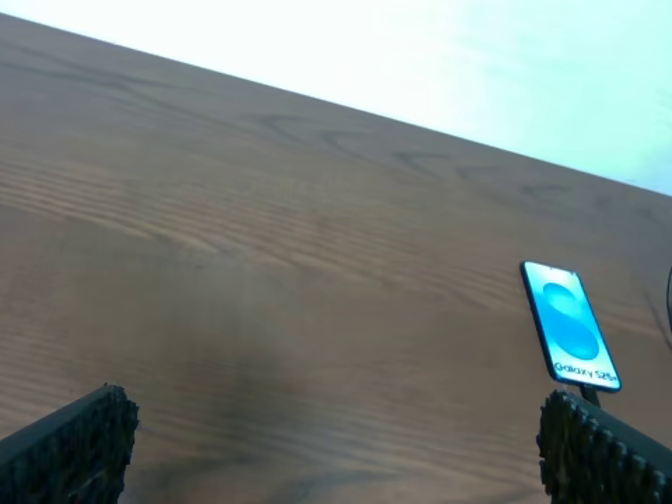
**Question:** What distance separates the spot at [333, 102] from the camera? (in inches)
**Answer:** 27.2

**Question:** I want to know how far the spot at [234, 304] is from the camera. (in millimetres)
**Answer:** 394

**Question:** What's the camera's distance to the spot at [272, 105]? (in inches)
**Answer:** 25.0

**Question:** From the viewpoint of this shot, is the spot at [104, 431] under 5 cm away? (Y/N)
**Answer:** N.

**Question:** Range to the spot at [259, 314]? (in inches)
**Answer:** 15.5

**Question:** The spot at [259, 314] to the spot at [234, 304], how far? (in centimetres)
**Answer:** 2.3

